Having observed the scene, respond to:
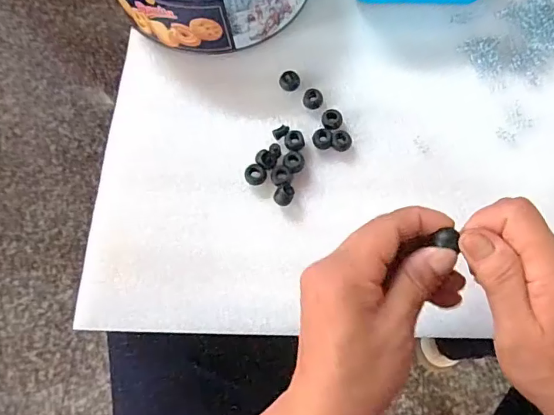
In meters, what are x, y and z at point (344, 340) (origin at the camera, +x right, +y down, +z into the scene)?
(0.033, 0.064, 0.227)

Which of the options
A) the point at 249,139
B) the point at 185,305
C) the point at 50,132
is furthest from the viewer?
the point at 50,132

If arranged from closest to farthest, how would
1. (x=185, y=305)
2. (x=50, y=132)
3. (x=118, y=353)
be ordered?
(x=185, y=305) → (x=118, y=353) → (x=50, y=132)

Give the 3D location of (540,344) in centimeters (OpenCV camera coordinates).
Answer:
(12.8, 6.7, 21.7)

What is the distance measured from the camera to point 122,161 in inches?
15.88

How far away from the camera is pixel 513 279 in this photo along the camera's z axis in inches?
8.88

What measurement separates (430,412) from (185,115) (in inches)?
26.01

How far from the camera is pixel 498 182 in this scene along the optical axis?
1.238 ft

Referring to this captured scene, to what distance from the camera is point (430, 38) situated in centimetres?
41.8

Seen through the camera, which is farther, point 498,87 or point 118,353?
point 118,353

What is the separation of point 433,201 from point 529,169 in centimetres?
9.0

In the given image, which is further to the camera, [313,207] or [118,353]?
[118,353]

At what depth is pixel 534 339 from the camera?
0.218 meters

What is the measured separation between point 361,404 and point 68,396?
2.646 ft

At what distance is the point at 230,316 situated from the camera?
373 millimetres

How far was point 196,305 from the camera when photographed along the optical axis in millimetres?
375

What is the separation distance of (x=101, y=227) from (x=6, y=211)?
2.485 ft

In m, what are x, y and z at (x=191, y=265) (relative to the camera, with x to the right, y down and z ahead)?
(-0.066, 0.045, 0.383)

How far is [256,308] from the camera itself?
1.224ft

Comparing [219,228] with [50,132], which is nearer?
[219,228]

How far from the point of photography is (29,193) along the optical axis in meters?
1.030

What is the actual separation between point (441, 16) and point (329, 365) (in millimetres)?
351

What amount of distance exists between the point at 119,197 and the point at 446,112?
0.282 meters
